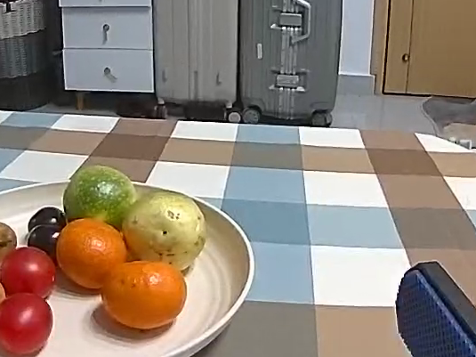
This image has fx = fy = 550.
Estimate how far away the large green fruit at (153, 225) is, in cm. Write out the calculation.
True span ~ 4.6 cm
Edge pixels: (125, 219), (205, 238)
Span in pixels = sqrt((205 - 125)**2 + (238 - 219)**2) = 82 px
Depth = focal length * true span / span in pixels = 550 * 4.6 / 82 = 30.9 cm
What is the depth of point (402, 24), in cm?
243.0
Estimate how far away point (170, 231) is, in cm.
29.3
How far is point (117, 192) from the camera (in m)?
0.335
